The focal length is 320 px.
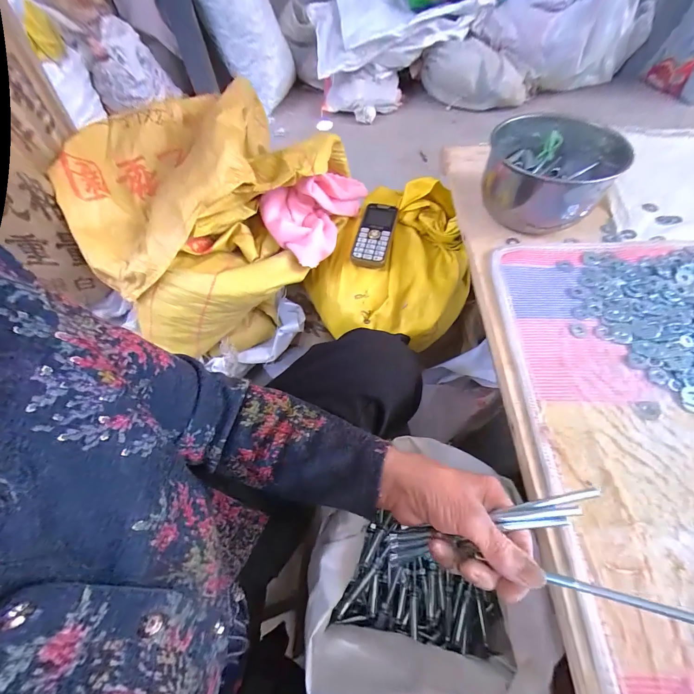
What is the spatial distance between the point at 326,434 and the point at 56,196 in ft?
1.615

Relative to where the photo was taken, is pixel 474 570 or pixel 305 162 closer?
pixel 474 570

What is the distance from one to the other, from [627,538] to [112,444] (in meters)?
0.397

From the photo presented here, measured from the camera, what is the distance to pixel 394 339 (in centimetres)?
40.2

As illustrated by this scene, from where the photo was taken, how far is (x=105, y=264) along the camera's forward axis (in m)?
0.458

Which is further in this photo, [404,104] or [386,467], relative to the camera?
[404,104]

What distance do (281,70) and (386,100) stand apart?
0.523 meters

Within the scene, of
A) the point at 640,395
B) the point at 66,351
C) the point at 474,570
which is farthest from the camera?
the point at 640,395

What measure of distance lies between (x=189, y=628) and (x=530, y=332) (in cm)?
40.5

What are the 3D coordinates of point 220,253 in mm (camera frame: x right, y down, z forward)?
(-198, -147, 499)

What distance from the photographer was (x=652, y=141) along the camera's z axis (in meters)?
0.557

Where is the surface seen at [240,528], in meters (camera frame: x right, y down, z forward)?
(-0.118, 0.201, 0.354)

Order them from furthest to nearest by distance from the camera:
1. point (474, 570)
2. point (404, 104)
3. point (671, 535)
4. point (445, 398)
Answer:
point (404, 104)
point (445, 398)
point (671, 535)
point (474, 570)

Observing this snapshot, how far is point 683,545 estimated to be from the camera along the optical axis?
0.259 metres

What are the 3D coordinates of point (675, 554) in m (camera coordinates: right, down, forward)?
(0.264, 0.166, 0.256)

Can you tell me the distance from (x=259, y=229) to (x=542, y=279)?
16.69 inches

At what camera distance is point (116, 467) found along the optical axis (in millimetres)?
205

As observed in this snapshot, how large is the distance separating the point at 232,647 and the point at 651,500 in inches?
15.74

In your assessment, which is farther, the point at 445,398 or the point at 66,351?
the point at 445,398

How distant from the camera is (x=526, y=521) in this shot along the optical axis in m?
0.237

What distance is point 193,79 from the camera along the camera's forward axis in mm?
1392

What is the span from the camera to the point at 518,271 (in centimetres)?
41.0

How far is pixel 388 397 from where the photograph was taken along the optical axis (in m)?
0.374
